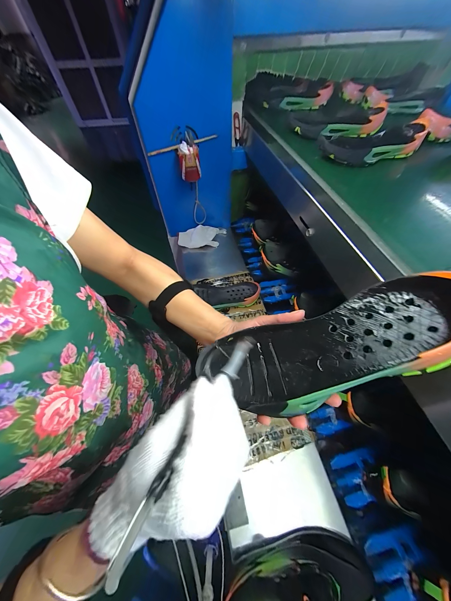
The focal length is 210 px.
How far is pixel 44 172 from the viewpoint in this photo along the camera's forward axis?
203 mm

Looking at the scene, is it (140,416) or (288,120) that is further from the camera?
(288,120)

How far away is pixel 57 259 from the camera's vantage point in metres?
0.19

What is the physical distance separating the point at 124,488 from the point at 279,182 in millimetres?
619

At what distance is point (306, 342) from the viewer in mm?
238

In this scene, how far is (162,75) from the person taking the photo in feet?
2.03

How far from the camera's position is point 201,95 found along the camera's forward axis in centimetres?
63.4

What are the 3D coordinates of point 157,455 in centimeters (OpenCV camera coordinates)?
(-5.5, 12.5, 16.9)

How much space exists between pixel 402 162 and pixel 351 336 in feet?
1.86

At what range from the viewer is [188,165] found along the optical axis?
663 mm

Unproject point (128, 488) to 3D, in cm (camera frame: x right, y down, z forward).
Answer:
(-7.6, 14.8, 16.4)

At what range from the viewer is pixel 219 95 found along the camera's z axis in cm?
62.3

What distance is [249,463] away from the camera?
0.48 meters

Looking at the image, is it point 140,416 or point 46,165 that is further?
point 140,416

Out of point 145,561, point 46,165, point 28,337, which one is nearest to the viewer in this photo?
point 28,337

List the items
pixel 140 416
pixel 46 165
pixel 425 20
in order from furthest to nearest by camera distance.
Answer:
pixel 425 20
pixel 140 416
pixel 46 165

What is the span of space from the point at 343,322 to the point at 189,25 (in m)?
0.80

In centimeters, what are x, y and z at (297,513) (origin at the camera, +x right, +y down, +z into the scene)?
(15.2, 45.2, 44.4)

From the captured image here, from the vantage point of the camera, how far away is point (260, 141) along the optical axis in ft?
1.94

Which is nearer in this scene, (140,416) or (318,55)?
(140,416)

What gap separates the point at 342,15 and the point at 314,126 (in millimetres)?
299

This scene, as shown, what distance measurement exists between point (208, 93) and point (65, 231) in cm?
68.7

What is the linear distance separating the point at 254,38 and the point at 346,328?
787 mm
